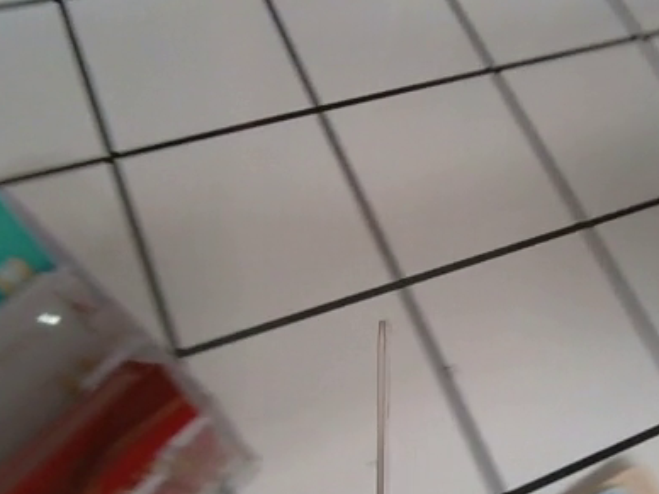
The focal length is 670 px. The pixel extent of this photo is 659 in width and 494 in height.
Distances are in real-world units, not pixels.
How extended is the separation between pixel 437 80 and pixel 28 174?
201mm

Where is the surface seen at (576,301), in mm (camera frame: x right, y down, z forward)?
(113, 25, 299)

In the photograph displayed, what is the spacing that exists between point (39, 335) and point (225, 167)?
0.128 metres

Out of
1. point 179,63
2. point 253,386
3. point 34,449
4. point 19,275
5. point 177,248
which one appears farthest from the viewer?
point 179,63

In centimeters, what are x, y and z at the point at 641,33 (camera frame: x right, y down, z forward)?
(18.1, -12.4, 39.0)

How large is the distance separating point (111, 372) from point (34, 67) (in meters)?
0.184

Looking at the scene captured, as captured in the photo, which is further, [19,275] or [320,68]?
[320,68]

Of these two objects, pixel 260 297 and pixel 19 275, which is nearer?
pixel 19 275

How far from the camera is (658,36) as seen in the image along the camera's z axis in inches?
15.38

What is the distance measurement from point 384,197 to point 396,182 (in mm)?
11

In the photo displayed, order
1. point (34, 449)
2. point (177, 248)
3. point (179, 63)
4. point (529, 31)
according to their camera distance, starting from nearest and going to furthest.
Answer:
point (34, 449) < point (177, 248) < point (179, 63) < point (529, 31)

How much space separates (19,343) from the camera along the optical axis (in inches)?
8.20

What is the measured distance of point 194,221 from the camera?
298 mm

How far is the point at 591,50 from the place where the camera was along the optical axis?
38.0 cm

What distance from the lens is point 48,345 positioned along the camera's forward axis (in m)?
0.211

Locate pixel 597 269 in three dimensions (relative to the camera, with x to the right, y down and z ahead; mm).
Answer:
(126, 10, 309)

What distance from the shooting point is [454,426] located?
265mm

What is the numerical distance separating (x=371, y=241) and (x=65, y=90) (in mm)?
158

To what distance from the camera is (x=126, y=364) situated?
0.214 m

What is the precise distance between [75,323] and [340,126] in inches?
6.53

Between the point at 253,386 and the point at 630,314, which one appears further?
the point at 630,314

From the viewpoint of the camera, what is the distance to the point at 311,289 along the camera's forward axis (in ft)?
0.945

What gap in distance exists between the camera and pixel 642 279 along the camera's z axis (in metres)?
0.309
